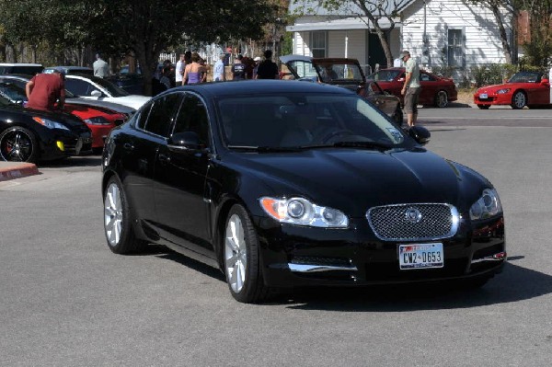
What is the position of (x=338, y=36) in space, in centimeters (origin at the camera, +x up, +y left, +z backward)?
(715, -301, -5825)

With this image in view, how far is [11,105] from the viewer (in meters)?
20.8

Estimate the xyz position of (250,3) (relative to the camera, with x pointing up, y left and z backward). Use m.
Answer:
(5.69, 0.80, -37.84)

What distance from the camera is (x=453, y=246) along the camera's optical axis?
778 centimetres

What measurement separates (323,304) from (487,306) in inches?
42.6

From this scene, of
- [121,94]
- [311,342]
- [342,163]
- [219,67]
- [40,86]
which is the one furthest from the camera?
[219,67]

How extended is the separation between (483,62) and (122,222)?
149 ft

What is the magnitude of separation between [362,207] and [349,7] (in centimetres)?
4941

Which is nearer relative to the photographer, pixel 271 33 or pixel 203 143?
pixel 203 143

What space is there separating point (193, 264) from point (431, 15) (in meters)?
45.9

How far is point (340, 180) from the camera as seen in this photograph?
793 centimetres

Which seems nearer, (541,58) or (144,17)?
(144,17)

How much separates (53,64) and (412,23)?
17.2 metres

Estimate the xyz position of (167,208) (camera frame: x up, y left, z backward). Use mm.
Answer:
(-194, 844, -9367)

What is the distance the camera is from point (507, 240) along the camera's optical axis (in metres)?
11.0

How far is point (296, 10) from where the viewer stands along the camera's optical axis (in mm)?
55281

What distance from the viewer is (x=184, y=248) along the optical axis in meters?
9.20

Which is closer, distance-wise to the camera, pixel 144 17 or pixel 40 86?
pixel 40 86

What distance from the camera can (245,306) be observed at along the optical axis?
799 cm

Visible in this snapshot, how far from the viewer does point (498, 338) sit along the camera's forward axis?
6934 millimetres

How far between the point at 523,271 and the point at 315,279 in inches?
90.2

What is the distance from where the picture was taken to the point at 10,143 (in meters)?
20.1

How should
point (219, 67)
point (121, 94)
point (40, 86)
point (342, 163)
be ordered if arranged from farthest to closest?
point (219, 67) > point (121, 94) > point (40, 86) > point (342, 163)
